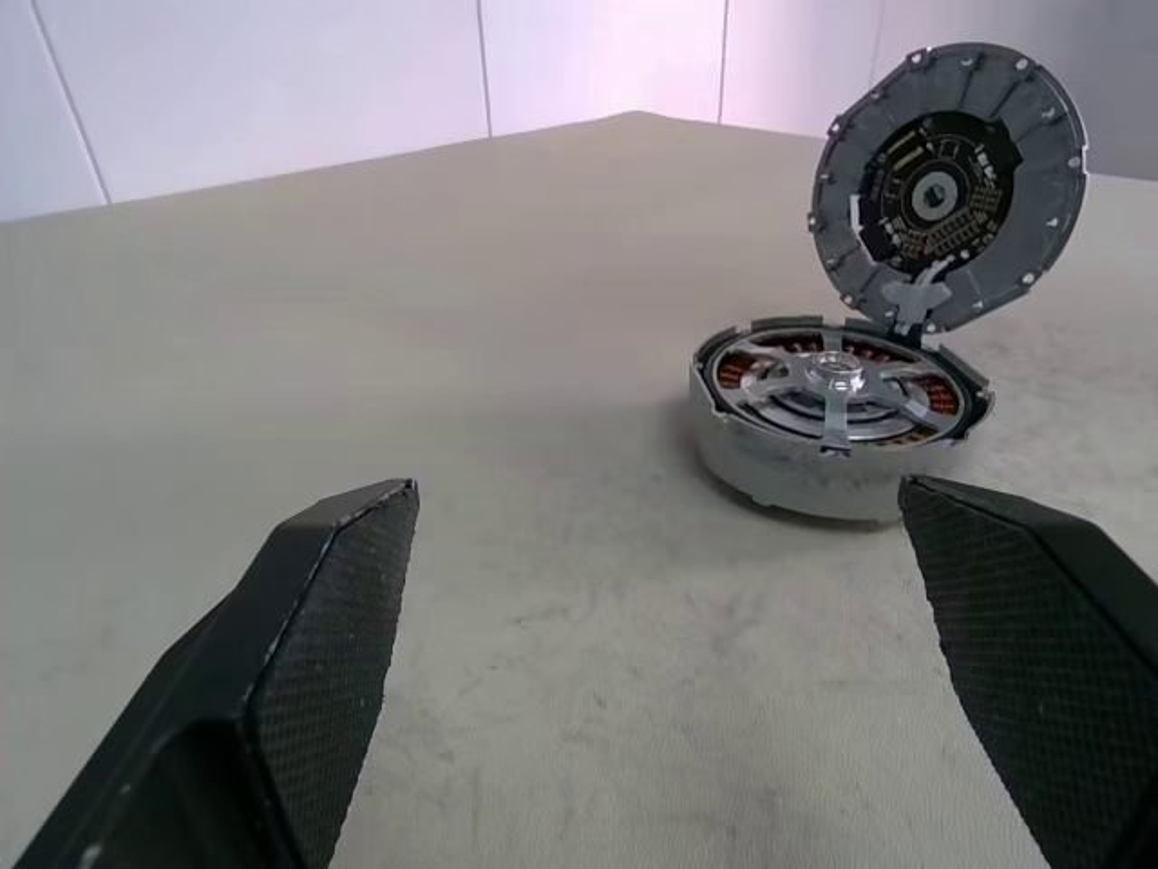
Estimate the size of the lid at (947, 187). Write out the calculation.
True size ≈ 7.6 cm
Edge pixels: (867, 96), (1031, 284)
Size in pixels = sqrt((1031 - 867)^2 + (284 - 96)^2) = 249 px
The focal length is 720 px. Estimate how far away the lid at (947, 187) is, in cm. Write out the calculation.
Depth = focal length * true size / size in pixels = 720 * 7.6 / 249 = 22.0 cm
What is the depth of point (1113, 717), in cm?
6.2
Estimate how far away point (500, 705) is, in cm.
15.2
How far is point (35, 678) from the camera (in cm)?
16.3
